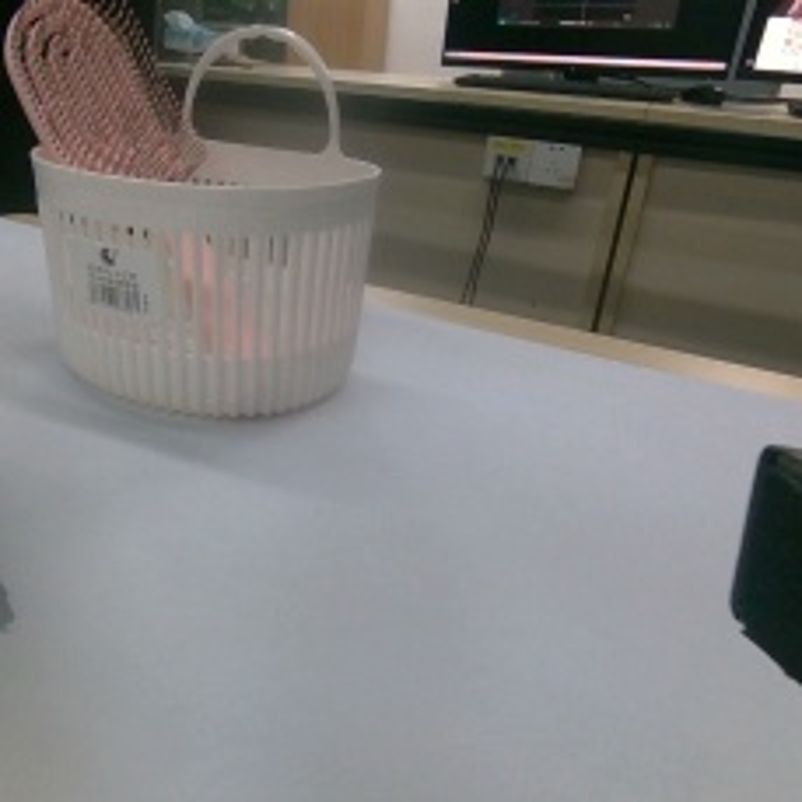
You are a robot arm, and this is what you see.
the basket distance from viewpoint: 0.30 metres.
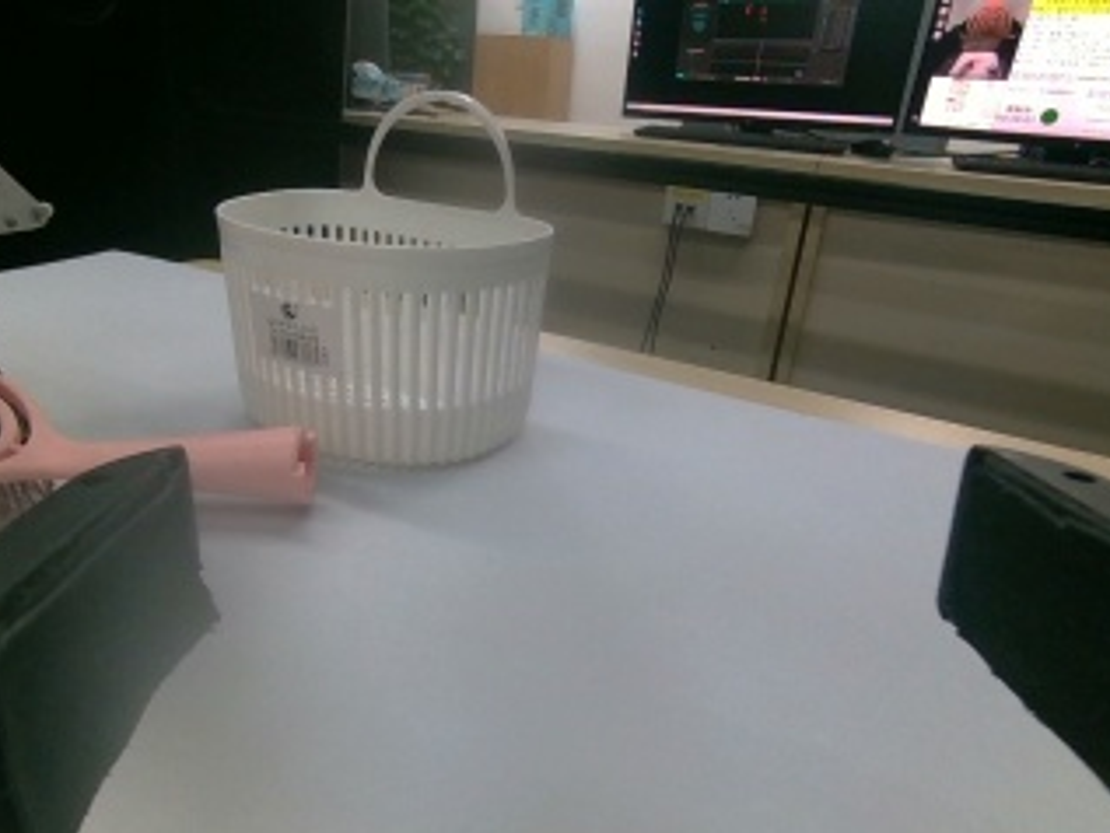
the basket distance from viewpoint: 0.30 metres.
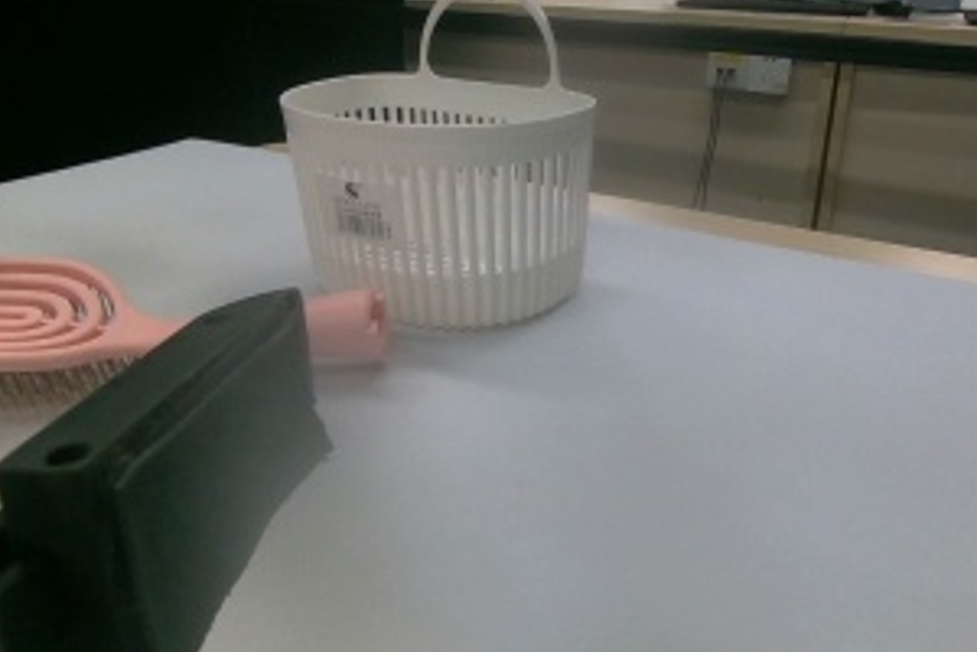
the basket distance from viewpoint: 0.30 metres.
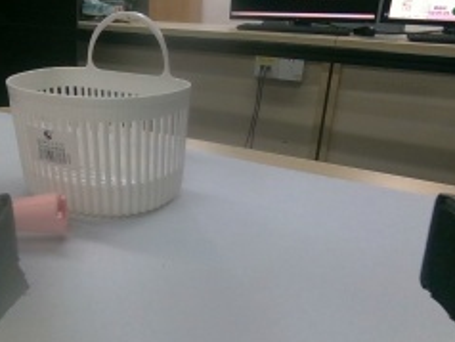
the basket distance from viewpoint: 0.30 metres.
